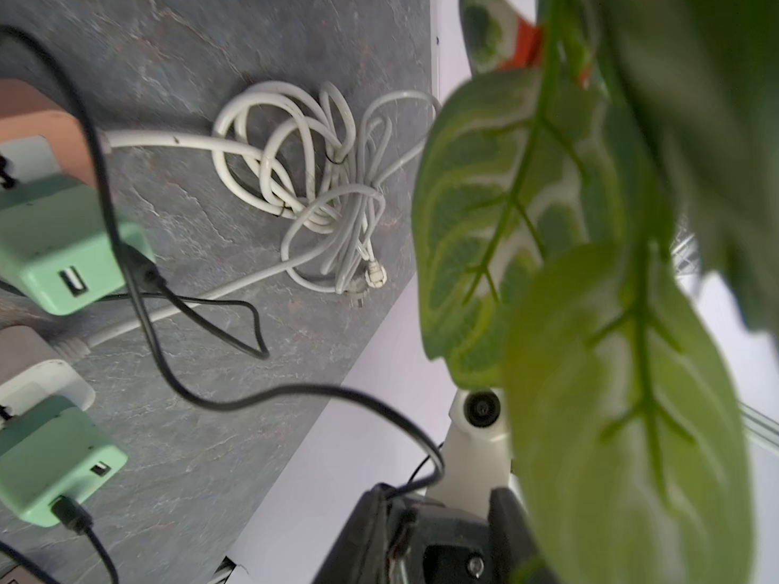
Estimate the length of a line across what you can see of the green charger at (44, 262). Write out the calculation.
Real span ≈ 5.3 cm
Edge pixels: (18, 184), (61, 314)
Span in pixels = √((61 − 18)² + (314 − 184)²) = 137 px
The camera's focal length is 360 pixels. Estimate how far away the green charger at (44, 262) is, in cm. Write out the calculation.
Depth = focal length × real span ÷ span in pixels = 360 × 5.3 ÷ 137 = 13.9 cm
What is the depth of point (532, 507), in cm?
6.5
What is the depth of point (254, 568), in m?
0.65
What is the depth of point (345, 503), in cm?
66.6
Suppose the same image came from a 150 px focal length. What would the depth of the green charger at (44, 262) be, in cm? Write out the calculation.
Depth = focal length × real span ÷ span in pixels = 150 × 5.3 ÷ 137 = 5.8 cm
